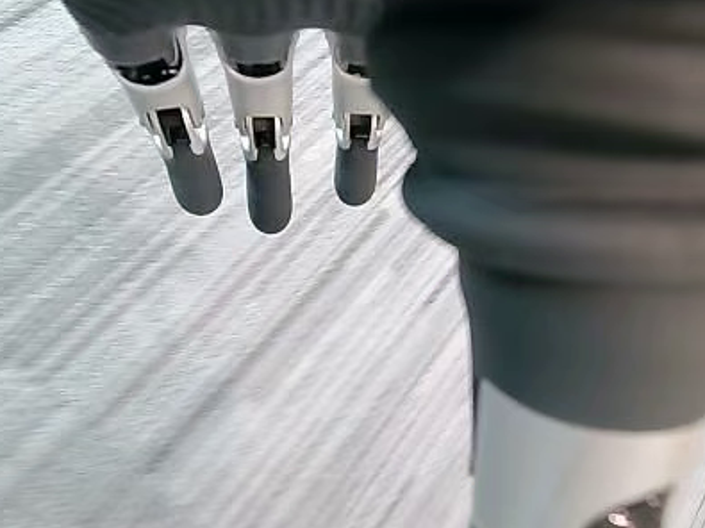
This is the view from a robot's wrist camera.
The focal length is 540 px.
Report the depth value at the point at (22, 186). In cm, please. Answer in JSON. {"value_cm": 46.8}
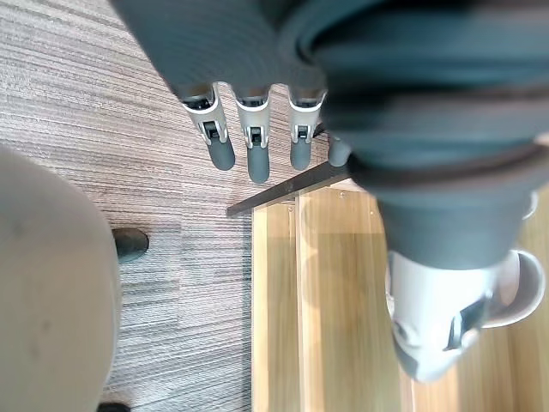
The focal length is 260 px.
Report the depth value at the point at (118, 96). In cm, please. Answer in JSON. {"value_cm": 50.3}
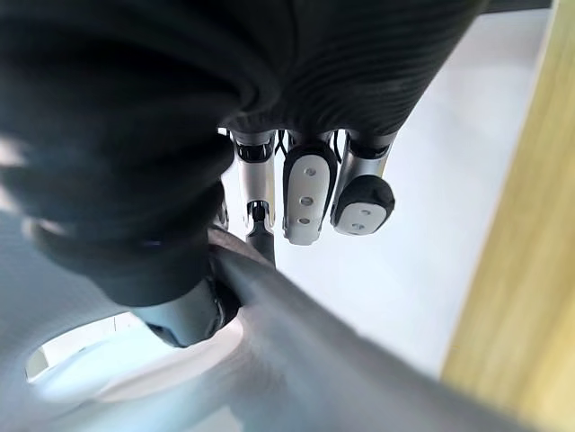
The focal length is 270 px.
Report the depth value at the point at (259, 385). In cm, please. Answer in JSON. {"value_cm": 11.8}
